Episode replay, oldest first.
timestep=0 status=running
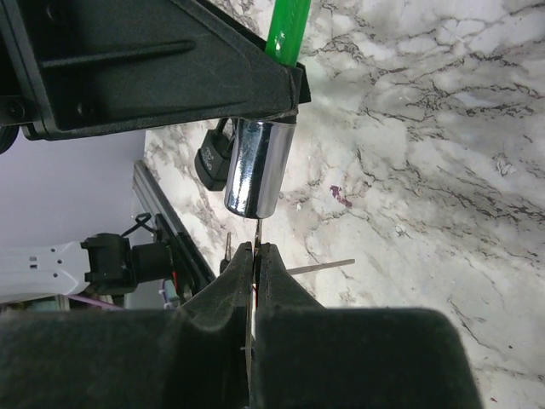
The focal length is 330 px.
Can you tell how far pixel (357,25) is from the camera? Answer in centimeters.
23
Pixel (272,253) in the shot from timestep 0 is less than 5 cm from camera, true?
No
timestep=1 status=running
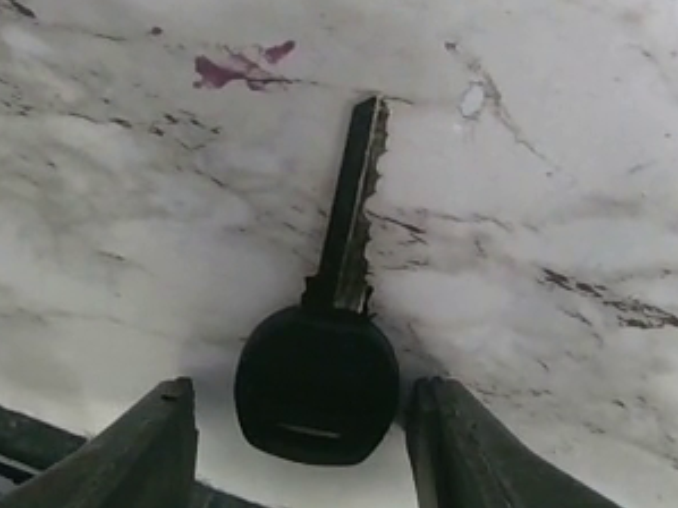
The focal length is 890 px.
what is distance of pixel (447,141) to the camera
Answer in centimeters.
13
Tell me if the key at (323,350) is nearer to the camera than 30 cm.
Yes
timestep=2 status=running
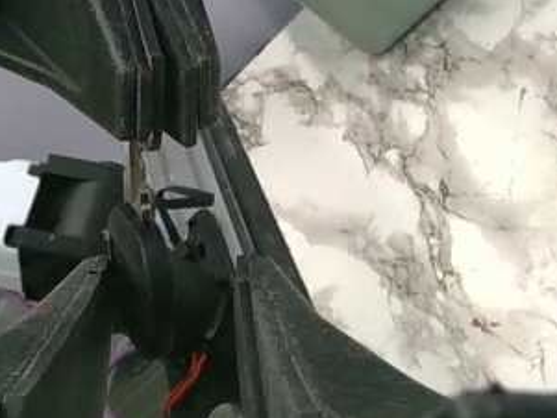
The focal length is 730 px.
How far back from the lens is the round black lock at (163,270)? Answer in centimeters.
13
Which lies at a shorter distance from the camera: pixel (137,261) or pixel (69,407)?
pixel (69,407)
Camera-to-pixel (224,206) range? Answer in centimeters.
56
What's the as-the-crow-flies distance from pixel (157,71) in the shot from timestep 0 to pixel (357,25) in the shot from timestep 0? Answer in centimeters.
17
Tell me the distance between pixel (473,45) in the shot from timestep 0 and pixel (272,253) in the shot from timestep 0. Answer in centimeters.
15
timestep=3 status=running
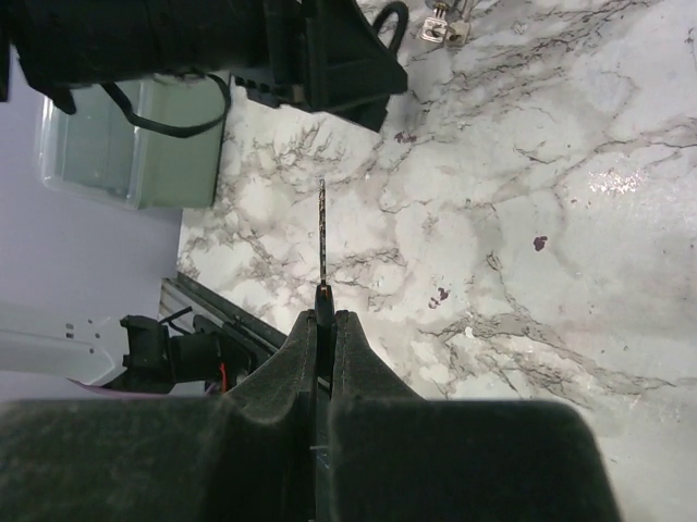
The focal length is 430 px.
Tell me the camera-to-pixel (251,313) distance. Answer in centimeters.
54
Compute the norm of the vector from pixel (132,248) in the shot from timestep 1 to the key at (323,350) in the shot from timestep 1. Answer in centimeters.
3
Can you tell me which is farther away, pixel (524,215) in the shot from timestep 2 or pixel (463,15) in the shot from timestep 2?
pixel (463,15) in the shot from timestep 2
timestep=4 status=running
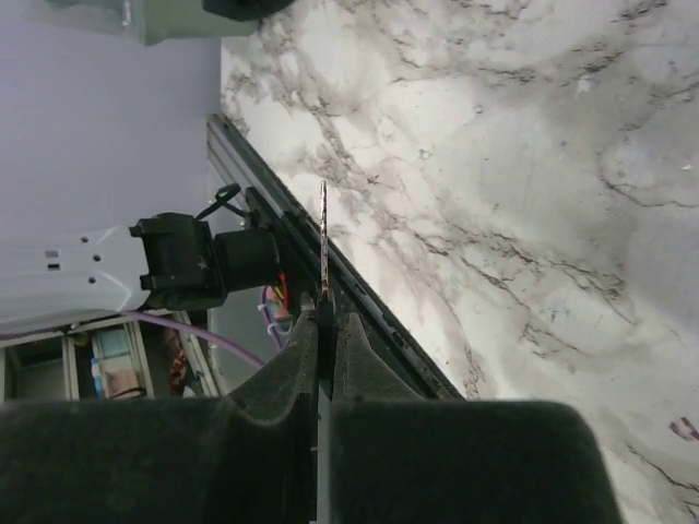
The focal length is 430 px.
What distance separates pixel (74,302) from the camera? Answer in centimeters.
33
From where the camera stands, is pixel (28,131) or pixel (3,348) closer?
pixel (28,131)
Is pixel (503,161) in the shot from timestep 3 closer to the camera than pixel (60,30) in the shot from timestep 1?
No
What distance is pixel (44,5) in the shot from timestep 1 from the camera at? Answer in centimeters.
12
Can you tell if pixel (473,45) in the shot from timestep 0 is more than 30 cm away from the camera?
No
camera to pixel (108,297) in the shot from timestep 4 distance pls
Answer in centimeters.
35
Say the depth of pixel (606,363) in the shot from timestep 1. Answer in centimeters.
14
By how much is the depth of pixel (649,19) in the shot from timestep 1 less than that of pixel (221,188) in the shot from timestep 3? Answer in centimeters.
51
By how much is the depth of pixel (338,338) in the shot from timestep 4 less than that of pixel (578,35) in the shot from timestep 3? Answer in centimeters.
13
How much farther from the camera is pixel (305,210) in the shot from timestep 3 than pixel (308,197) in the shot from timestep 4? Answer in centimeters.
6
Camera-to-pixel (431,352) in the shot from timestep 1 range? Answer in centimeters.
15
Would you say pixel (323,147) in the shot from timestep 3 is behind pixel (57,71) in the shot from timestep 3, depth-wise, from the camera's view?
Yes
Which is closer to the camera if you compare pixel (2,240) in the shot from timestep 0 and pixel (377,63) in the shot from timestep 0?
pixel (377,63) in the shot from timestep 0
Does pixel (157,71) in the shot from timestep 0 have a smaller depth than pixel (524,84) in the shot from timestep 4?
Yes
